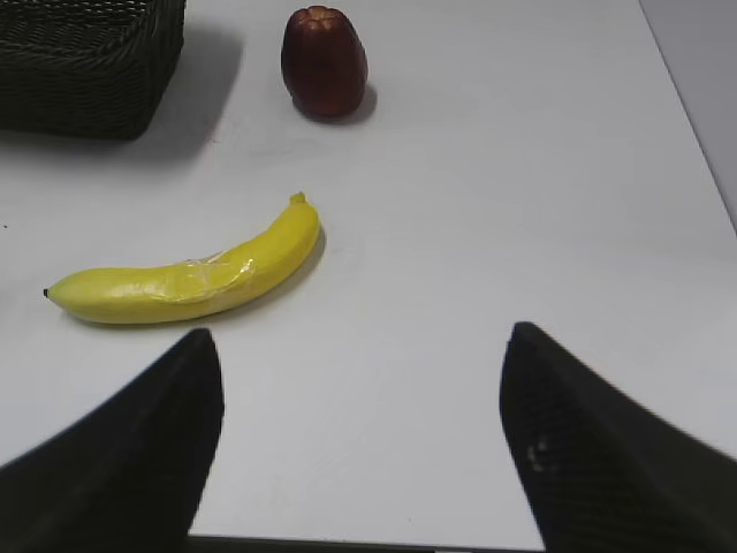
Give the along-axis distance from the fingertip plane to the banana. (in m)

0.210

I need to line up with the banana. How far sideways? (in m) Positive means right.

-0.103

